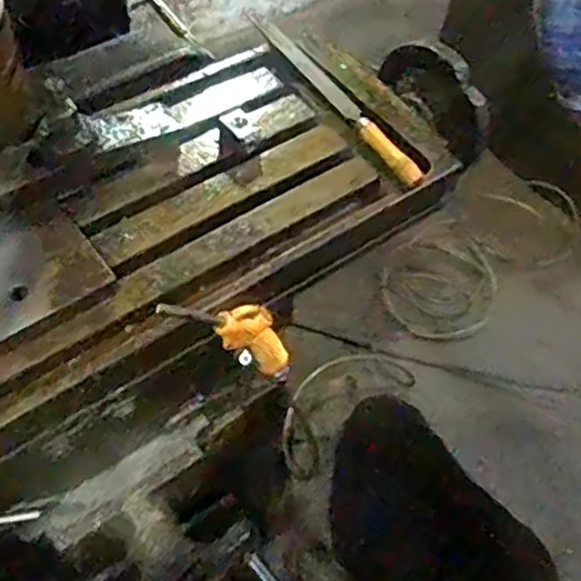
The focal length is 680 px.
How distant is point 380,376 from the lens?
1.481 m

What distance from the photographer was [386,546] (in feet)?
2.223

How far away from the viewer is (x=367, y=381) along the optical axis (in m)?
1.470

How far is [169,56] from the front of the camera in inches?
26.24

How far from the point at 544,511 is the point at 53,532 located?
3.681ft

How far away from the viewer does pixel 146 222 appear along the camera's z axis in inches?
22.17

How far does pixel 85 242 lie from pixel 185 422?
0.206 m

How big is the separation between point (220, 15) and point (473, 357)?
1230 millimetres

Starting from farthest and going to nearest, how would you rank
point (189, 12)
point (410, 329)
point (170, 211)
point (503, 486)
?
point (189, 12), point (410, 329), point (503, 486), point (170, 211)

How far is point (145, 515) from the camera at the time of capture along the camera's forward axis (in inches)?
23.74

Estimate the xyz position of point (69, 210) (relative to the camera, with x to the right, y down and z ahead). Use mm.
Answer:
(-179, -65, 548)

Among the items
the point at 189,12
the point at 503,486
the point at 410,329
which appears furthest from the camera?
the point at 189,12

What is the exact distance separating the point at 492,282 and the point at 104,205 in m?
1.365

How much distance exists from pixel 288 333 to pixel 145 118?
3.101 ft

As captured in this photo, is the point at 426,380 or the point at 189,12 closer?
the point at 426,380

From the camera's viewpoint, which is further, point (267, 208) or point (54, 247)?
point (267, 208)

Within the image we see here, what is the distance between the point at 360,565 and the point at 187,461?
206 mm

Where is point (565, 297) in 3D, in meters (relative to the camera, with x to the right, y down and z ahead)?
(0.699, 0.019, 1.743)

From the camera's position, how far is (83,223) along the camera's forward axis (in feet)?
1.800

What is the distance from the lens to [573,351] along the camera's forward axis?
1.730 m

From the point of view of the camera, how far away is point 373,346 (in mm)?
1516

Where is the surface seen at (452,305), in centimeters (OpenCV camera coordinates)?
(38.9, 3.7, 164.1)

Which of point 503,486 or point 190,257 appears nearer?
point 190,257
